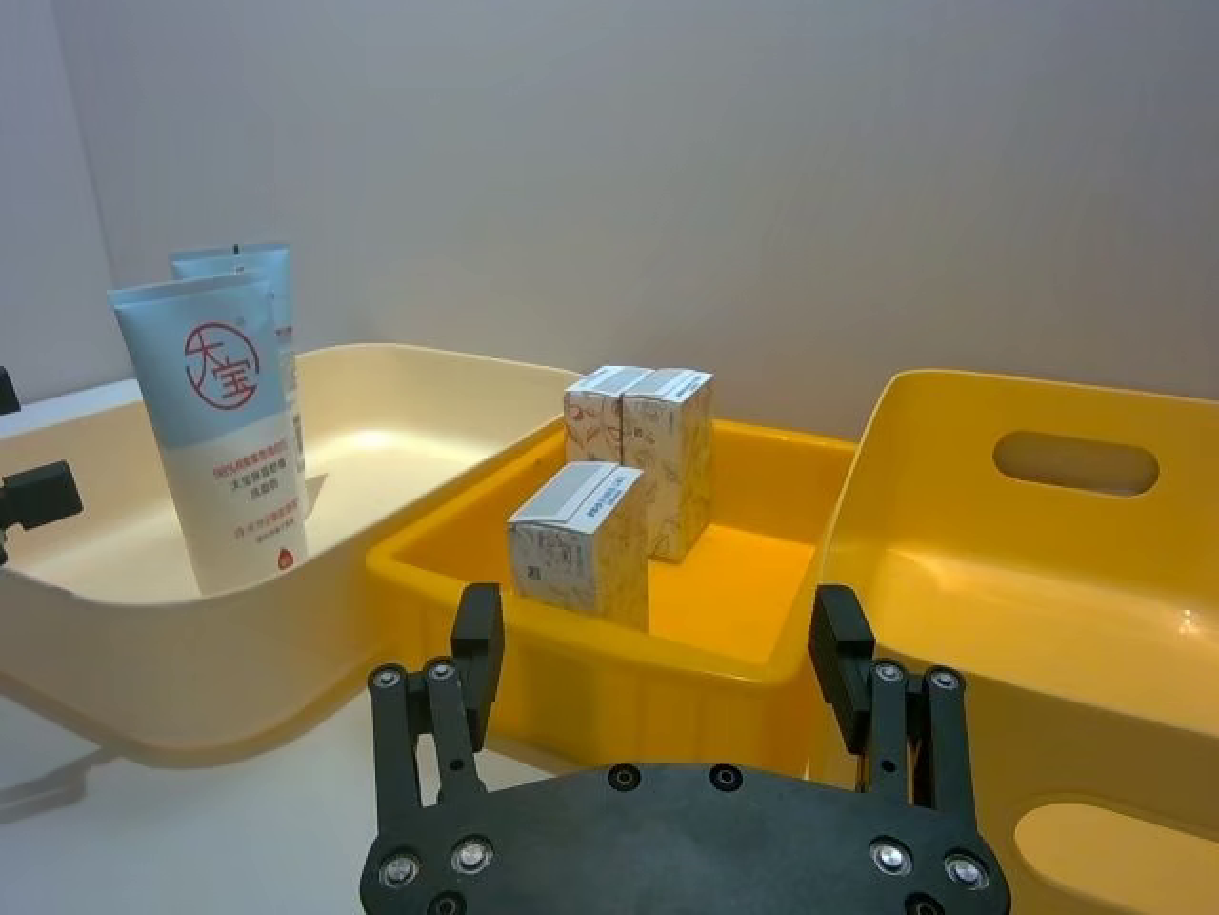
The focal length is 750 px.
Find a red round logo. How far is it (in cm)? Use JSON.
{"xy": [221, 357], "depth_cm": 32.4}
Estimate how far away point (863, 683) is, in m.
0.15
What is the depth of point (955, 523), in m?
0.45
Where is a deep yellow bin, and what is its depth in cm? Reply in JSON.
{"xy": [717, 685], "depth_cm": 24.4}
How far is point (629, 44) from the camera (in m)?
0.45
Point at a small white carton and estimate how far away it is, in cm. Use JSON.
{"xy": [578, 542], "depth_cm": 26.8}
